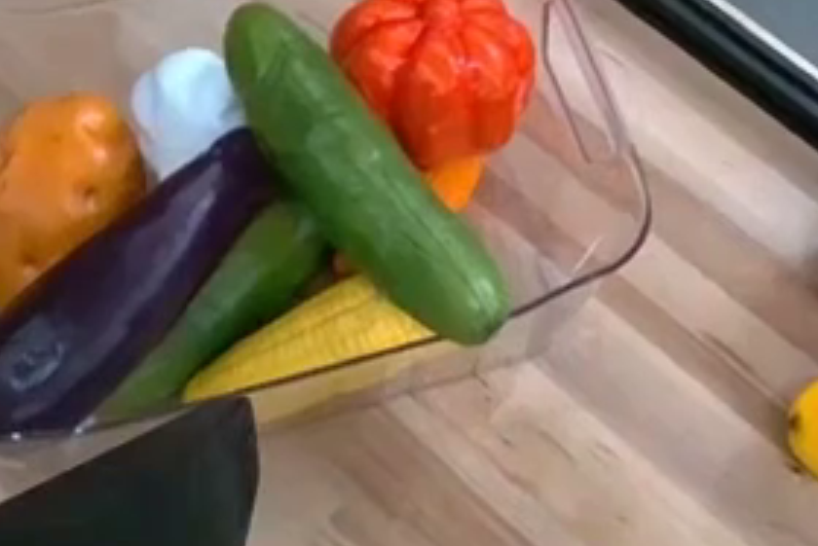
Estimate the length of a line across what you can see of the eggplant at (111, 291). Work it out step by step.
True size ≈ 4.1 cm
Edges: (72, 252), (159, 338)
Apparent size = √((159 - 72)² + (338 - 252)²) = 122 px
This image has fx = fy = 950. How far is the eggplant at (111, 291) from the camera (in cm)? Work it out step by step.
Distance from the camera = focal length × true size / apparent size = 950 × 4.1 / 122 = 31.9 cm
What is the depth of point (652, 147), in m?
0.47
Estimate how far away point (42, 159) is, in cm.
35.5
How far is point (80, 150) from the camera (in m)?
0.36
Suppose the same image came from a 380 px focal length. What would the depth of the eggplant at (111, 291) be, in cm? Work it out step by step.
Distance from the camera = focal length × true size / apparent size = 380 × 4.1 / 122 = 12.8 cm
